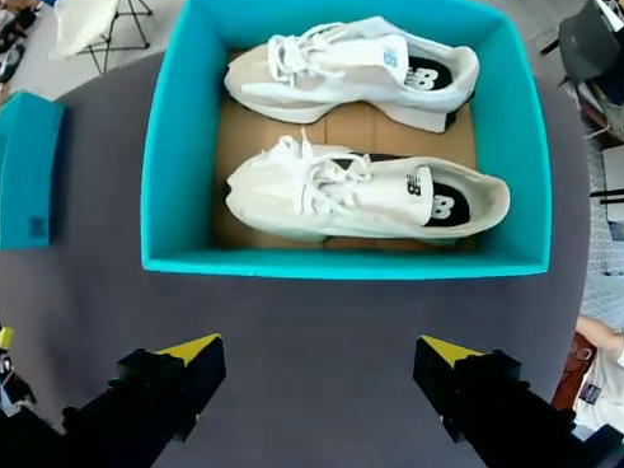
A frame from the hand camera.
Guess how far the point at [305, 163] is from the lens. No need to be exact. Maybe 23 cm.
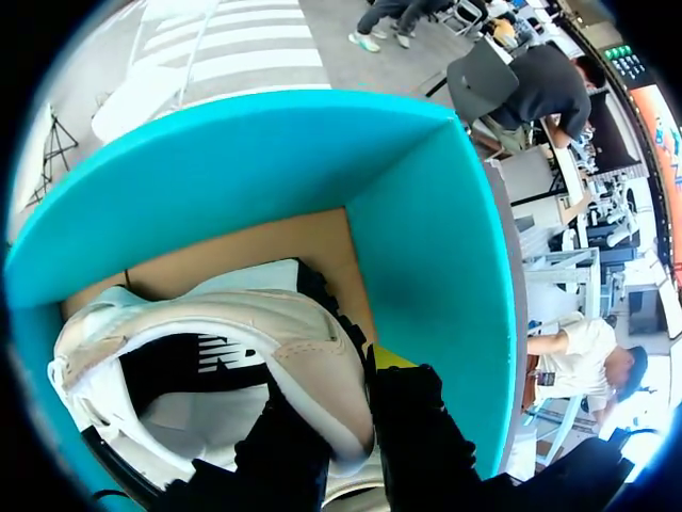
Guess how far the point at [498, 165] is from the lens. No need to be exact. Maybe 32 cm.
